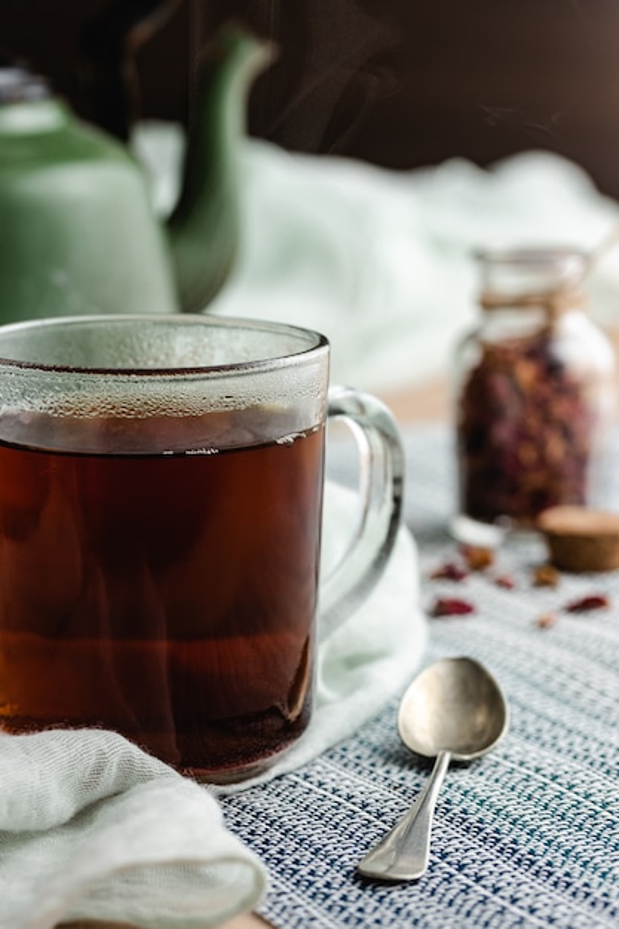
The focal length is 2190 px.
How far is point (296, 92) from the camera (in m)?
0.622
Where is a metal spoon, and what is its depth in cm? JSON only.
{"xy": [441, 735], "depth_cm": 49.7}
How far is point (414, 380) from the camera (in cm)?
89.4
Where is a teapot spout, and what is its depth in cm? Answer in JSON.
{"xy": [213, 166], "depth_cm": 74.8}
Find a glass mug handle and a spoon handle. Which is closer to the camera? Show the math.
Glass mug handle: at (374, 505), depth ≈ 50.7 cm
Spoon handle: at (408, 834), depth ≈ 44.8 cm
Comparison: 44.8 < 50.7
Answer: spoon handle
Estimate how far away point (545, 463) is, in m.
0.672
